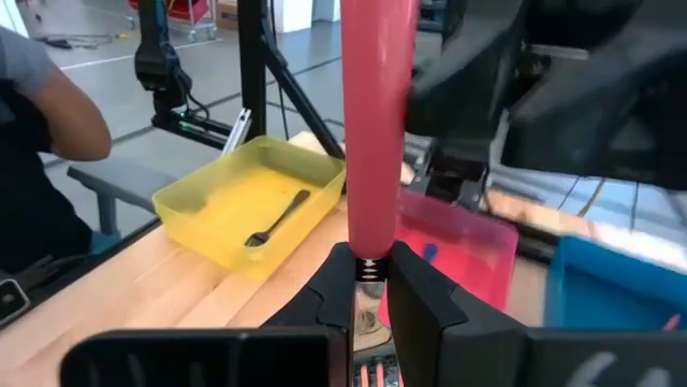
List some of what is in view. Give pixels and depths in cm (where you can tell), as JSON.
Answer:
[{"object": "person", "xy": [43, 108]}, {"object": "red-handled fork", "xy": [376, 129], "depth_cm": 8.6}]

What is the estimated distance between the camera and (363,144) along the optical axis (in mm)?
88

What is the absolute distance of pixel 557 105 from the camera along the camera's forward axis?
7.3 centimetres

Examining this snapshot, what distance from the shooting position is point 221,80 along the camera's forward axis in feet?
10.282

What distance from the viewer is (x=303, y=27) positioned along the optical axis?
5113 mm

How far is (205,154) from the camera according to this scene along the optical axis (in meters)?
2.227

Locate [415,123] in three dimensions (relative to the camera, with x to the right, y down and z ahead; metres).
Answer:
(0.019, -0.018, 0.088)

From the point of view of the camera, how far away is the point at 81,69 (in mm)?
3222

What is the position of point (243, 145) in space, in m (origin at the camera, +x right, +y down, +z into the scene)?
(-0.170, -0.087, 0.605)

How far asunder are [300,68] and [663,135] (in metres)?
3.981

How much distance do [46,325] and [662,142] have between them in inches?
20.35

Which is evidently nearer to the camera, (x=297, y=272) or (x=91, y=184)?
(x=297, y=272)

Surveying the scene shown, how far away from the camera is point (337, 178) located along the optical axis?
0.557 metres

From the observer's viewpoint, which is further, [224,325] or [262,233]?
[262,233]

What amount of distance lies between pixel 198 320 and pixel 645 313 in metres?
0.576

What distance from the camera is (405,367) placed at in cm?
8.3

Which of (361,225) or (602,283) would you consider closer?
(361,225)

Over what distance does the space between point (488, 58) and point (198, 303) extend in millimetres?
413
